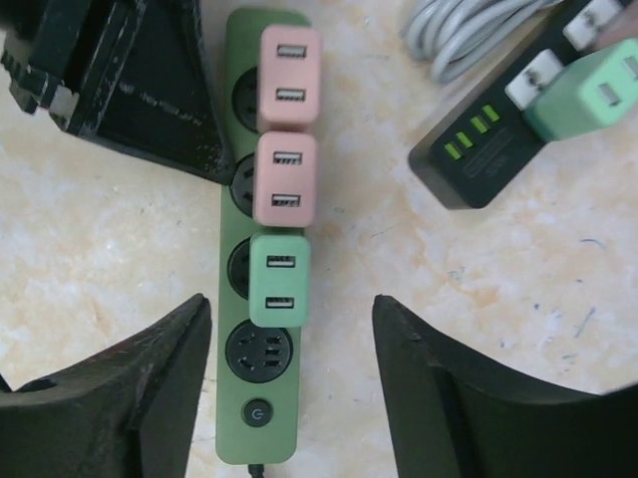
> Guess how far the spot at pixel <636, 52> is from the lens. (in centimetres)
20.6cm
> Compute the depth of the spot at pixel <192, 86> in camera coordinates. (in centimetres)
18.6cm
> how far away is the spot at pixel <25, 311> from the camera in this shot
(in centimetres)
24.2cm
> Tell me how far into the scene the spot at pixel <114, 275> sits, measured from the camera. (in centimetres)
24.9cm
> Compute the depth of the spot at pixel <481, 299> in camera coordinates. (in centimetres)
28.5cm
